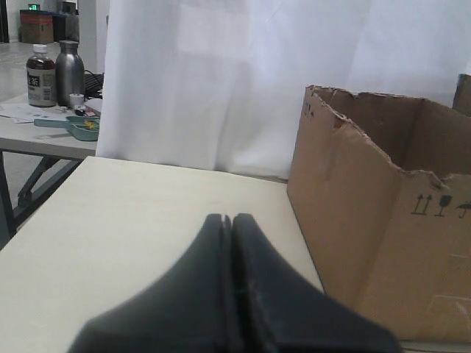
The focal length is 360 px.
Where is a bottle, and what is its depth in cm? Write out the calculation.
Position in the image: (40, 66)
Opposite edges: (39, 44), (42, 106)
Span in the image = sqrt((42 - 39)**2 + (106 - 44)**2) = 62 px
Real span ~ 17.2 cm
Depth = focal length * real span / span in the image = 360 * 17.2 / 62 = 99.9 cm
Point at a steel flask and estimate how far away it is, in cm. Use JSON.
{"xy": [70, 62], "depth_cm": 112.1}
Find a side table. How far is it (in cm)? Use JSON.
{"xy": [37, 135], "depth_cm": 85.0}
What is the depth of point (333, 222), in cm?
41.3
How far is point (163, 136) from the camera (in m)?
0.702
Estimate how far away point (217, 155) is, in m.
0.714
